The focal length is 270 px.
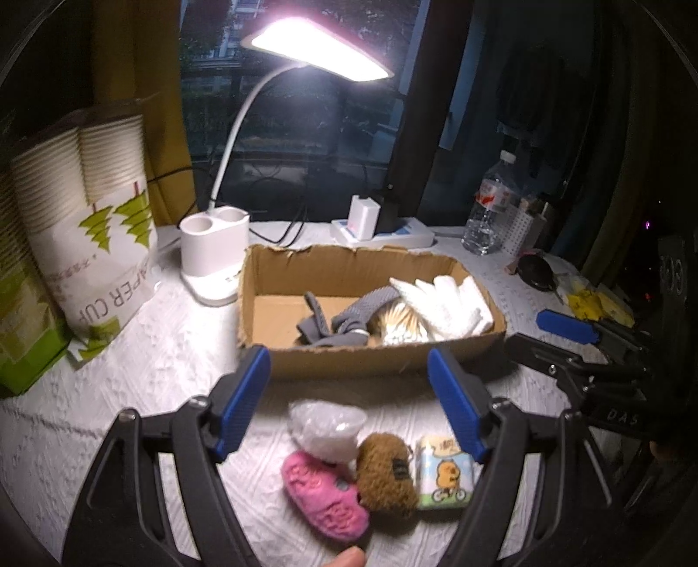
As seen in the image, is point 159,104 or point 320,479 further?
point 159,104

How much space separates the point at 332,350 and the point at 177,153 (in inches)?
13.66

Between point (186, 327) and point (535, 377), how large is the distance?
42.7 cm

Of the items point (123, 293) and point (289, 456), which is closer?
point (289, 456)

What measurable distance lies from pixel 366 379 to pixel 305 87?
18.39 inches

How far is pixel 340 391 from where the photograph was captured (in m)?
0.23

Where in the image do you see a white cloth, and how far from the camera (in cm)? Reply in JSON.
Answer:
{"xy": [449, 305], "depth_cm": 27.7}

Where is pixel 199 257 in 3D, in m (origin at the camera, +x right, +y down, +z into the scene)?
(-0.170, -0.028, 0.273)

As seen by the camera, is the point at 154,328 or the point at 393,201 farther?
the point at 393,201

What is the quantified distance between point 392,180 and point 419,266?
31.1 centimetres

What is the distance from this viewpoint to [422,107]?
44.5 cm

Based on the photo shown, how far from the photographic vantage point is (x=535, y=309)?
39.8cm

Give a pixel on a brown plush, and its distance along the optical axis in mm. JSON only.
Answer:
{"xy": [386, 473], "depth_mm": 140}

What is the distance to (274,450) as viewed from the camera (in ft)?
0.57

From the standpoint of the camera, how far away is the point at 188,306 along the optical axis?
261mm

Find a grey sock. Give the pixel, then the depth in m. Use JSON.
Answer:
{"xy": [336, 325], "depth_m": 0.268}

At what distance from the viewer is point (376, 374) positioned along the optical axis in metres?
0.24

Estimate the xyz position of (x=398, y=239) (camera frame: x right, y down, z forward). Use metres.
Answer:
(0.087, -0.071, 0.445)

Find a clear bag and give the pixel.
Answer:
(325, 425)

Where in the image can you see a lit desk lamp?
(318, 47)

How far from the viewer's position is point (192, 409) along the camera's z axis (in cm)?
6.7

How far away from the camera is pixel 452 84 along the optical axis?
0.41m

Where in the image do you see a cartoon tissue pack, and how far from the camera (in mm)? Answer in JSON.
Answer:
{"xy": [444, 479], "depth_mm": 148}
